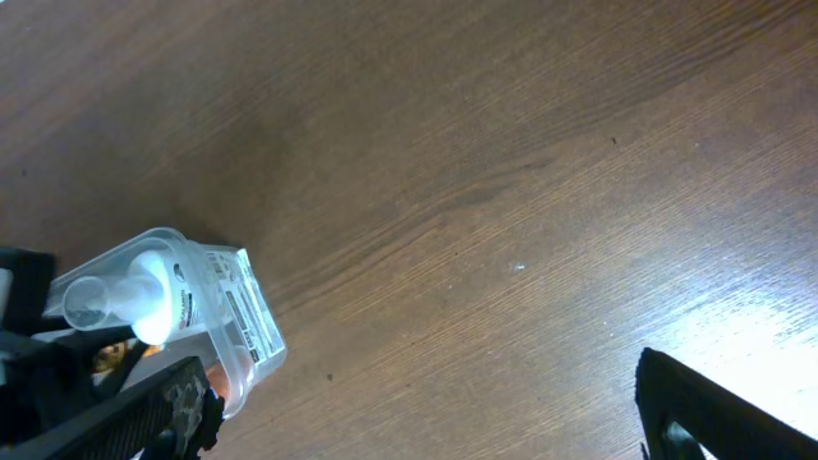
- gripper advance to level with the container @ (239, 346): 15 centimetres
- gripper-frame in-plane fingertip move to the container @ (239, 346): 11 centimetres to the left; 12 centimetres down
